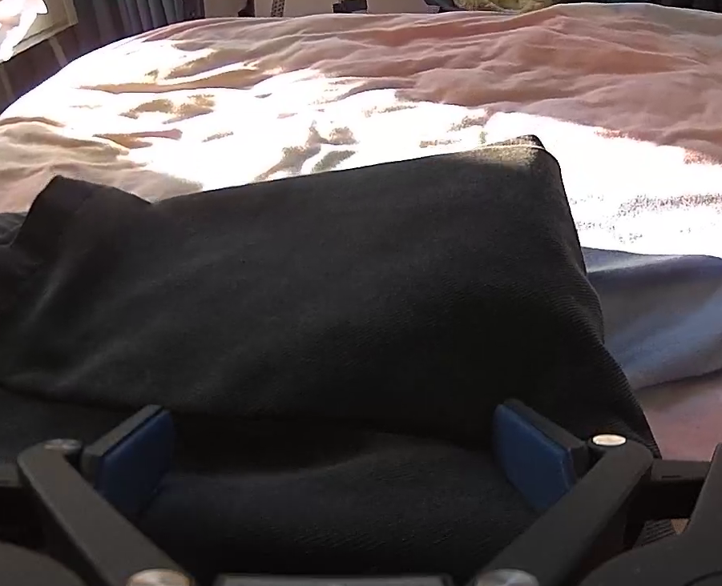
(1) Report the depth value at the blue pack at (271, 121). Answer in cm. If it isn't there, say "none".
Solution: none
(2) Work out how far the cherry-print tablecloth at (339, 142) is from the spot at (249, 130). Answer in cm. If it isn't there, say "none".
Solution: none
